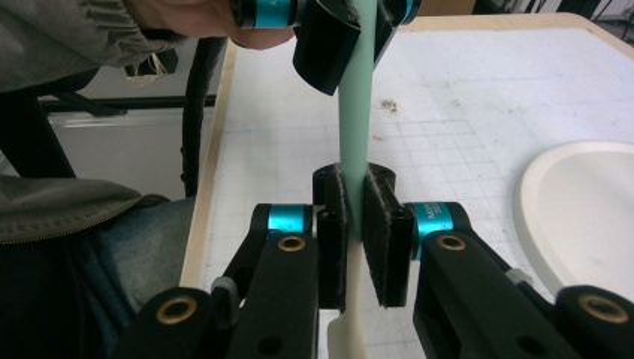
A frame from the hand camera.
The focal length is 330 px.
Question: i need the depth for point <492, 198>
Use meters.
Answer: 0.256 meters

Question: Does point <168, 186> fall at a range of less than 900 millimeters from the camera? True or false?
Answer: False

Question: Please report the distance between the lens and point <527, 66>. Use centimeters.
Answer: 39.9 centimeters

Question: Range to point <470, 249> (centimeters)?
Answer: 6.6 centimeters

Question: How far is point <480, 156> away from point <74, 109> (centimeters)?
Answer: 168.3 centimeters

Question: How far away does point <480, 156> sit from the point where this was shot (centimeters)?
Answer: 28.9 centimeters

